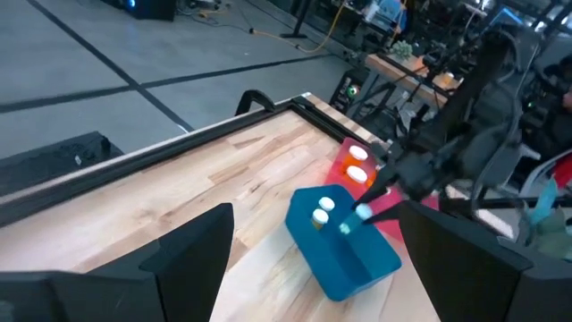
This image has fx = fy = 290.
Question: Along the approach direction, how far must the gripper still advance to reach the bottle @ (362,213)? Tell me briefly.
Answer: The bottle @ (362,213) is 0.324 m ahead.

Question: Lateral shift needed to align the end effector with the bottle @ (362,213)? Tell me briefly.
Answer: 0.110 m to the right to line up with the bottle @ (362,213).

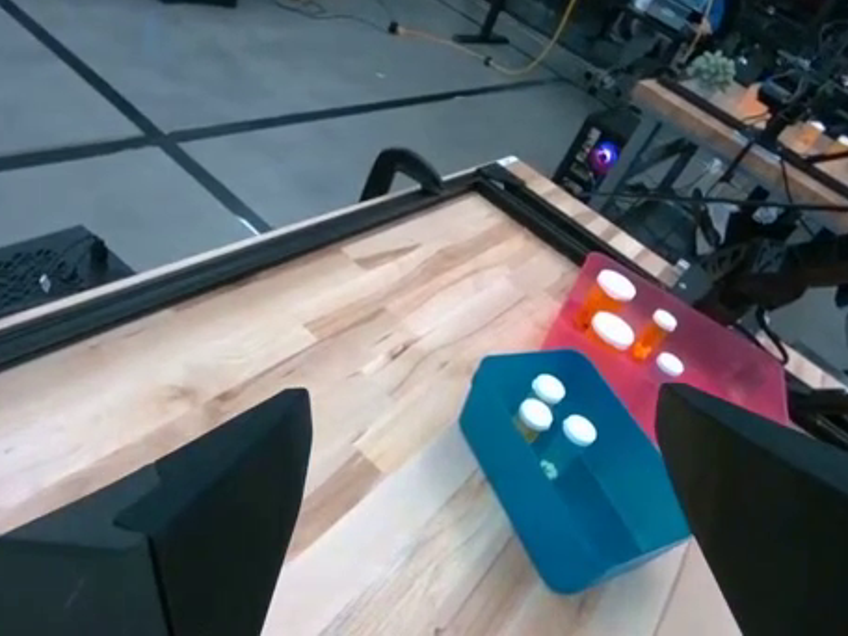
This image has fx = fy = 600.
Question: Along the approach direction, how far must the gripper still advance to reach the bottle @ (575,439)? Tell me briefly.
Answer: The bottle @ (575,439) is 0.323 m ahead.

Question: Lateral shift needed to align the end effector with the bottle @ (575,439)? Tell me briefly.
Answer: 0.109 m to the right to line up with the bottle @ (575,439).

